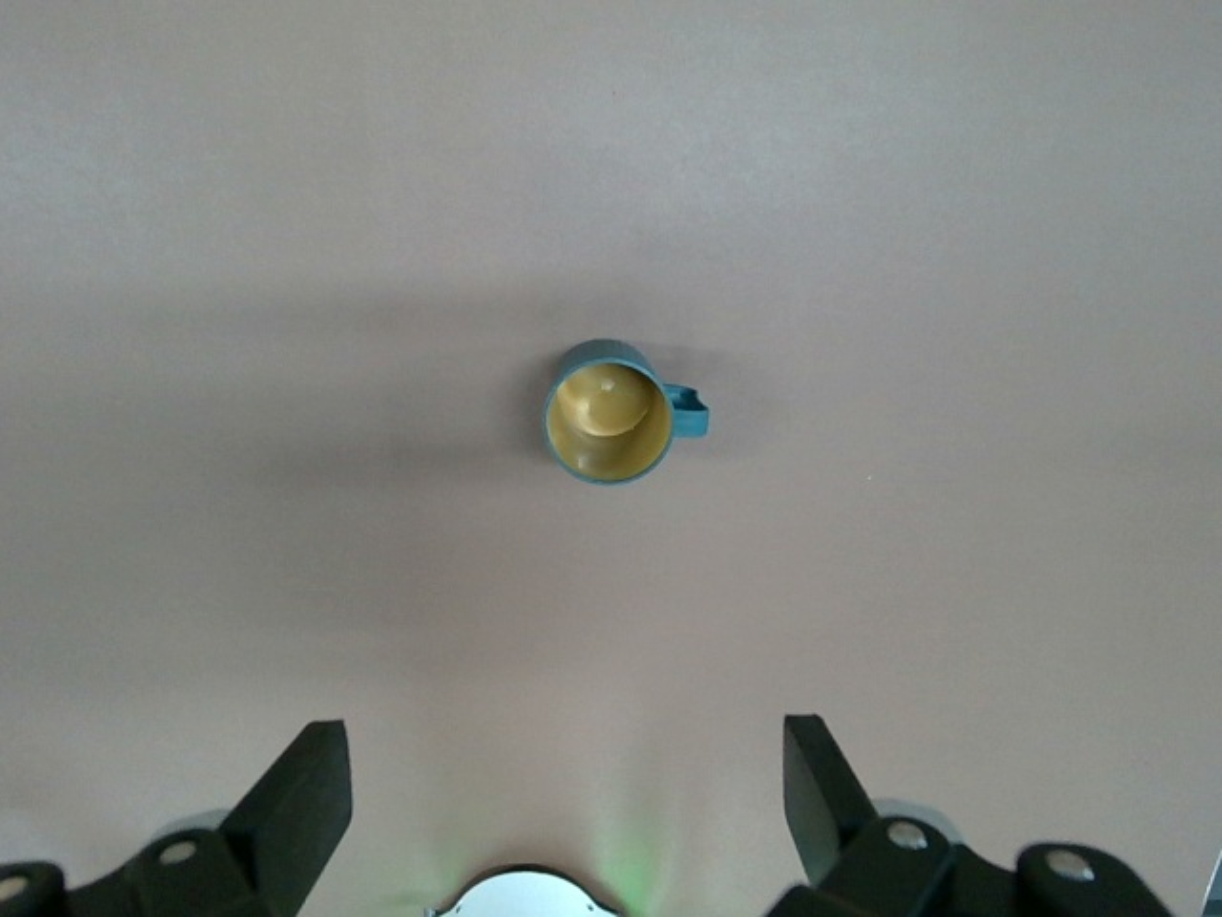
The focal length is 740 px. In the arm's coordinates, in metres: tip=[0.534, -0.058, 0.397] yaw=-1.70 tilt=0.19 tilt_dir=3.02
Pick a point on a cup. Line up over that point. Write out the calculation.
Cup: pixel (613, 419)
Where the gripper would land: (593, 381)
Offset right in the image ≈ 0.015 m
Offset up in the image ≈ -0.028 m
Image right, in the arm's axes = (cos(yaw), sin(yaw)) = (cos(-1.70), sin(-1.70)) = (-0.129, -0.992)
Image up, in the arm's axes = (-sin(yaw), cos(yaw)) = (0.992, -0.129)
Move = offset right × image right + offset up × image up = 0.015 × (-0.129, -0.992) + (-0.028) × (0.992, -0.129) = (-0.030, -0.011) m
Target = tip + move = (0.534, -0.058) + (-0.030, -0.011) = (0.504, -0.069) m
Length of the move = √((-0.030)² + (-0.011)²) = 0.032 m
Lined up already (within 0.02 m)? 0.032 ≥ 0.02, so no
